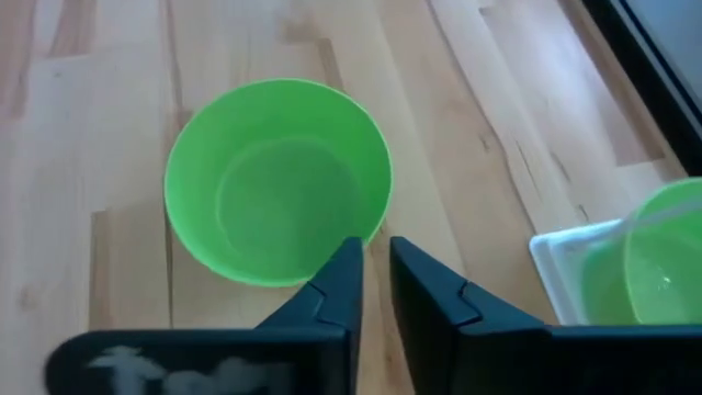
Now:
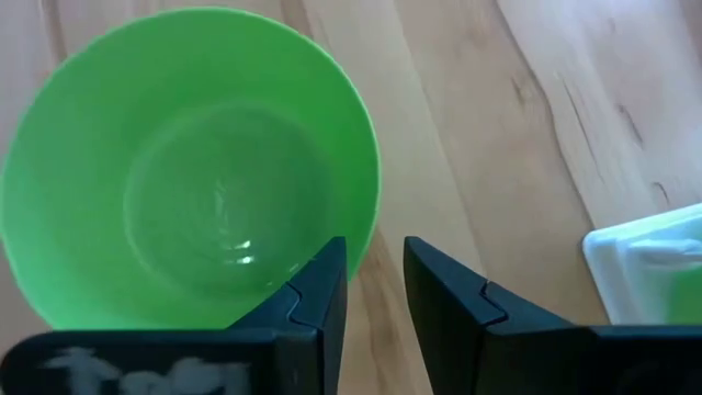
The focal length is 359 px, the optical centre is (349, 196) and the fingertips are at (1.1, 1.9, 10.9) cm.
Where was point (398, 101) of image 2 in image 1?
[403, 142]
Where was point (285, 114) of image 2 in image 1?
[329, 144]
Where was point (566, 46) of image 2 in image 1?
[516, 114]
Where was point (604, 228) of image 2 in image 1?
[544, 234]
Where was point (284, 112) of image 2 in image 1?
[328, 143]
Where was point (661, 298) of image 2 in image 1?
[583, 283]
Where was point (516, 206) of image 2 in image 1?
[481, 216]
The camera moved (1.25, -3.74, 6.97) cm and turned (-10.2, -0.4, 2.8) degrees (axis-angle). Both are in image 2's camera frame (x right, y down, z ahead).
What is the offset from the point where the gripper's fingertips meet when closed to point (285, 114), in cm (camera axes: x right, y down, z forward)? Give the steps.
In image 1: (329, 144)
Lens distortion: small
Without the rotation = (329, 144) rotated by (10.2, 0.4, -2.8) degrees = (326, 77)
Disparity in x = 326 − 285 = 41 px
Pixels from centre = 326 − 349 = -23 px
Depth = (focal length × move right − pixels from centre × move ahead) / disparity = (359 × 1.25 − (-23) × 6.97) / 41 = (448.75 − (-160.31)) / 41 = 609.06 / 41 = 14.9 cm
Right of the camera = (x − centre x) × depth / focal length = (285 − 349) × 14.9 / 359 = -2.7 cm
Down from the camera = (y − centre y) × depth / focal length = (114 − 196) × 14.9 / 359 = -3.4 cm
Offset = (right, down, depth) − fingertips = (-2.7, -3.4, 14.9) − (1.1, 1.9, 10.9) = (-3.8, -5.3, 4.0) cm
Would closing now pinch that exact spot? no
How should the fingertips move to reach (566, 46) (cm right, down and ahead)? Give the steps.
In image 1: (516, 114)
Lens distortion: small
Without the rotation = (516, 114) rotated by (10.2, 0.4, -2.8) degrees = (523, 34)
Disparity in x = 523 − 566 = -43 px
Pixels from centre = 523 − 349 = 174 px
Depth = (focal length × move right − pixels from centre × move ahead) / disparity = (359 × 1.25 − 174 × 6.97) / (-43) = (448.75 − 1212.78) / (-43) = -764.03 / (-43) = 17.8 cm
Right of the camera ≈ 11.0 cm
Down from the camera ≈ -7.5 cm
Offset = (right, down, depth) − fingertips = (11.0, -7.5, 17.8) − (1.1, 1.9, 10.9) = (9.9, -9.4, 6.9) cm
Would closing now pinch that exact spot? no
